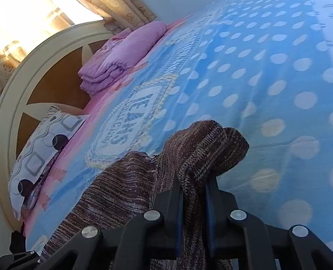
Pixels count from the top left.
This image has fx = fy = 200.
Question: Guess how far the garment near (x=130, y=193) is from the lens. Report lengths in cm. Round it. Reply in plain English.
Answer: The distance between the camera and the garment near (x=130, y=193) comes out to 19 centimeters.

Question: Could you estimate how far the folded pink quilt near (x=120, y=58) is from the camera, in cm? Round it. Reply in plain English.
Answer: The distance between the lens and the folded pink quilt near (x=120, y=58) is 100 centimeters.

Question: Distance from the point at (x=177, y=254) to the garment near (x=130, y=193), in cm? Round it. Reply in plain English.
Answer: Measured point to point, the garment near (x=130, y=193) and the point at (x=177, y=254) are 13 centimeters apart.

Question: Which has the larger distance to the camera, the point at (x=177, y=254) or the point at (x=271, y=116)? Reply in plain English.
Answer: As for the point at (x=177, y=254) and the point at (x=271, y=116), the farther away is the point at (x=271, y=116).

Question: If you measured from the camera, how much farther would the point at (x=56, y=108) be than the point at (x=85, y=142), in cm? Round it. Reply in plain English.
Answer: Along the depth axis, the point at (x=56, y=108) lies beyond the point at (x=85, y=142) by 43 centimeters.

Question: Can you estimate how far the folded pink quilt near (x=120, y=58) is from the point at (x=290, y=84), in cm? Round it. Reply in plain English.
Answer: A straight line from the point at (x=290, y=84) to the folded pink quilt near (x=120, y=58) would be 93 centimeters long.

